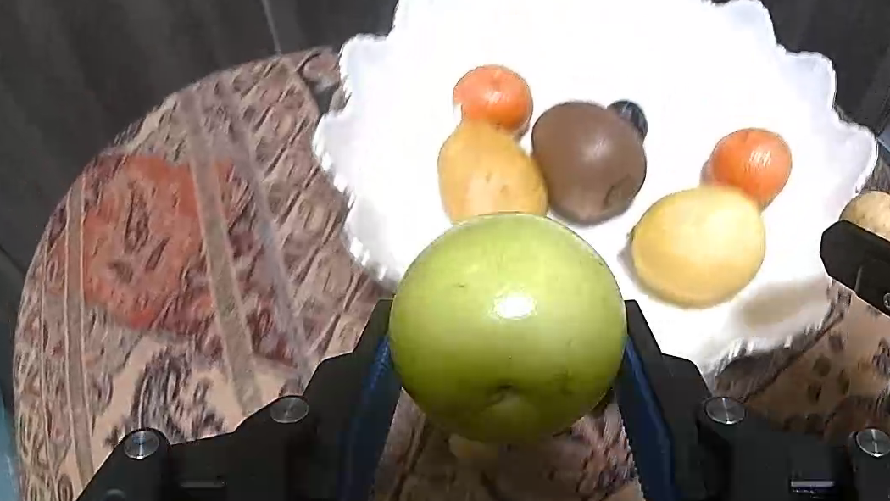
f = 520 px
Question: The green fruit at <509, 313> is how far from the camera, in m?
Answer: I'd estimate 0.086 m.

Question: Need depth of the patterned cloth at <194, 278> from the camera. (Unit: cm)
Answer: It's about 24.1 cm away.

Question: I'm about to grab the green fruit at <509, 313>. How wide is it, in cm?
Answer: Around 4.4 cm across.

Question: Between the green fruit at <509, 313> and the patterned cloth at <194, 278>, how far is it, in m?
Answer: Close to 0.231 m.

